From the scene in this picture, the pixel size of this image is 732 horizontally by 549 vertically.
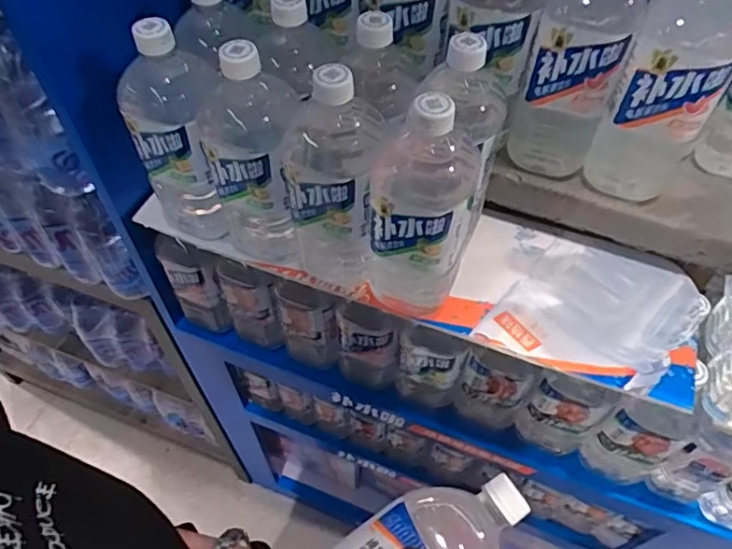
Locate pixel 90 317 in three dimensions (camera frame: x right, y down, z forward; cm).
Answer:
(-49.6, 7.8, 100.8)

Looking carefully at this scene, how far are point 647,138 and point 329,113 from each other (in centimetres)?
28.8

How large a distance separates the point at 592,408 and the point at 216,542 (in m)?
0.388

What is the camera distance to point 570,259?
597mm

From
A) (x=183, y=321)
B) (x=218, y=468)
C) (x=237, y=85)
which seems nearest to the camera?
(x=237, y=85)

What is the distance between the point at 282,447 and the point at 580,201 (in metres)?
1.013

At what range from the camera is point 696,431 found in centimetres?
56.4

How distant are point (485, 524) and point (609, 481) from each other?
0.387 metres

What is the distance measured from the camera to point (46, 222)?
69.6 centimetres

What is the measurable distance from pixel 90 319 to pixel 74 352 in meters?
0.226

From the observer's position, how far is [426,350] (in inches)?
24.53

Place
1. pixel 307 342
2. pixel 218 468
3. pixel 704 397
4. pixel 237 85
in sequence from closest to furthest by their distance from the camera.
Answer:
pixel 237 85 < pixel 704 397 < pixel 307 342 < pixel 218 468

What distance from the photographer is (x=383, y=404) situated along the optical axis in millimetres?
759

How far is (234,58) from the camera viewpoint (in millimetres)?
433

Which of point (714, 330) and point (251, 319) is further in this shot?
point (251, 319)

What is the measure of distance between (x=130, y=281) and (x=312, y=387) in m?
0.286

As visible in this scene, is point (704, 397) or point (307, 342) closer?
point (704, 397)

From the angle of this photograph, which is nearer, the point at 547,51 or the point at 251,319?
the point at 547,51

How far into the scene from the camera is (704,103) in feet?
1.509

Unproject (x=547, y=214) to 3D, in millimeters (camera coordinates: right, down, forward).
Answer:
(196, -65, 604)

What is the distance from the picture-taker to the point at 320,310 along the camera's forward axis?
0.648 m

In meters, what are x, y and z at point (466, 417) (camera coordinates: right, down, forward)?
(0.129, 0.185, 0.722)

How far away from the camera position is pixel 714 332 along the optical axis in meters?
0.552
